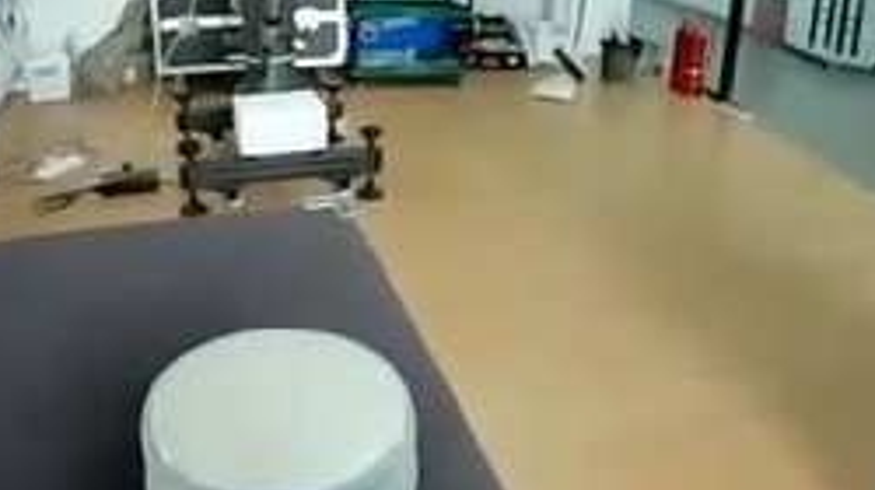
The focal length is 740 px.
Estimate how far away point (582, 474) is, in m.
1.447
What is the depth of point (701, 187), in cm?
269.3
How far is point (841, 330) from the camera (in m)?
1.864
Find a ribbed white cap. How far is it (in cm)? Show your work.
Pixel: (274, 432)
Opposite edges: (145, 463), (414, 463)
Size in pixels = 414 − 145 = 269 px
True size ≈ 3.7 cm
Distance from the camera = focal length × true size / size in pixels = 740 × 3.7 / 269 = 10.2 cm
